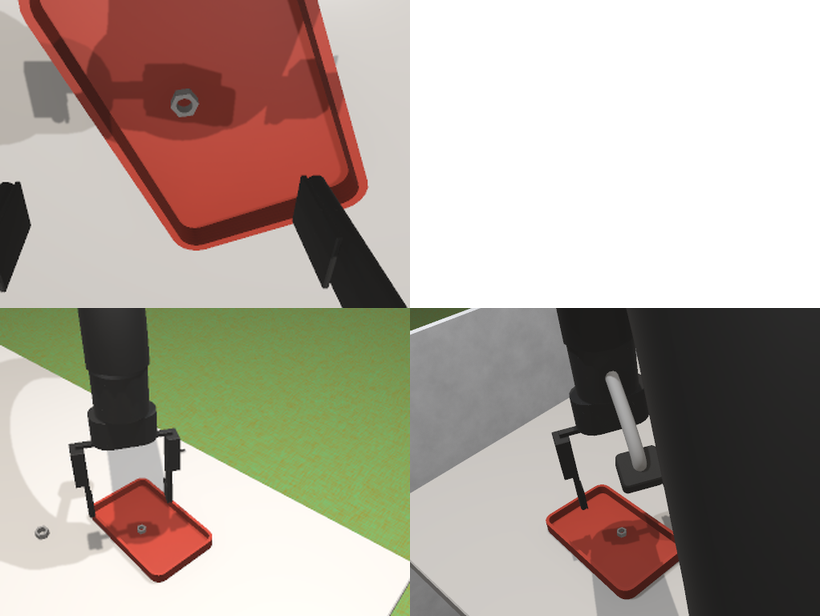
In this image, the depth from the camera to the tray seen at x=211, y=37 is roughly 187 mm.
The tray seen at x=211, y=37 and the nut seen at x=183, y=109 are 41 mm apart.
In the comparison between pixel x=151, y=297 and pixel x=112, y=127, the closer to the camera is pixel x=112, y=127.
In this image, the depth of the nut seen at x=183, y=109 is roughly 206 mm.
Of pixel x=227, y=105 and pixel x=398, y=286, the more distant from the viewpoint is pixel x=398, y=286.
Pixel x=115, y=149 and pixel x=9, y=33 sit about 81 mm from each other.
